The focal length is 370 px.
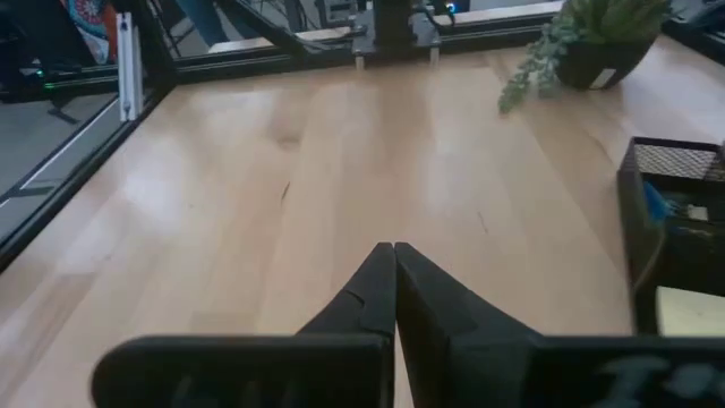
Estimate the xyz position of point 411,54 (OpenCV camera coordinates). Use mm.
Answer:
(73, -213, 530)

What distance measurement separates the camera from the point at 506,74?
0.464m

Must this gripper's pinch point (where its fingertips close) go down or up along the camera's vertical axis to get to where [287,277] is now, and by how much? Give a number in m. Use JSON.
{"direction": "down", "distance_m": 0.034}

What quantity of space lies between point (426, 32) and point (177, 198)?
41.1cm

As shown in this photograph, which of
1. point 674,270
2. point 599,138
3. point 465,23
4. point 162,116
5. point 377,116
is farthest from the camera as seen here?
point 465,23

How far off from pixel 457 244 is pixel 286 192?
6.31 inches

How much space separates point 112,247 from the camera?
310mm

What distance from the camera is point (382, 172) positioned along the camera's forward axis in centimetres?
34.3

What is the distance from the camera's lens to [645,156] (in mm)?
280

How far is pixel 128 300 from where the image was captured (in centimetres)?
26.5

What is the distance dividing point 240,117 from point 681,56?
54.2 cm

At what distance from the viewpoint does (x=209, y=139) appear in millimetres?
429

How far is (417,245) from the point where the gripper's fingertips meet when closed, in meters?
0.167

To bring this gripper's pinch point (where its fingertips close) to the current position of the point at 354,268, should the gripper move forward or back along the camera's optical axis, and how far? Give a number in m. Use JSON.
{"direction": "forward", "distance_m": 0.155}

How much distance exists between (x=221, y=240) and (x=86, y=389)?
4.93 inches

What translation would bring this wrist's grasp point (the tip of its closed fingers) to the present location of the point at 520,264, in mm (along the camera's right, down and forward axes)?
(97, 23, 140)

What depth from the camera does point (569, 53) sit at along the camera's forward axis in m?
0.381

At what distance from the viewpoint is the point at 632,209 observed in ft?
0.831

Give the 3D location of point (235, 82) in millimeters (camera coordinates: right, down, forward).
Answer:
(-188, -182, 553)

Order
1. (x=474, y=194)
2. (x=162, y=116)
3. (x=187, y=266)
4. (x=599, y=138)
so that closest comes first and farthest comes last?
(x=187, y=266), (x=474, y=194), (x=599, y=138), (x=162, y=116)

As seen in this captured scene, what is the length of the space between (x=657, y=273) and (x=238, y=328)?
255 mm

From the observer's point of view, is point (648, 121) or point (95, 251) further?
point (648, 121)

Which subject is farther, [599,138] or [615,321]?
[599,138]

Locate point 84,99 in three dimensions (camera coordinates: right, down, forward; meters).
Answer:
(-0.429, -0.162, 0.570)

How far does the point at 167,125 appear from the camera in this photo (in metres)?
0.470

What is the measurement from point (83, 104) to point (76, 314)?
43.5 cm

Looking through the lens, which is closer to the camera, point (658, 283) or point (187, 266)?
point (658, 283)
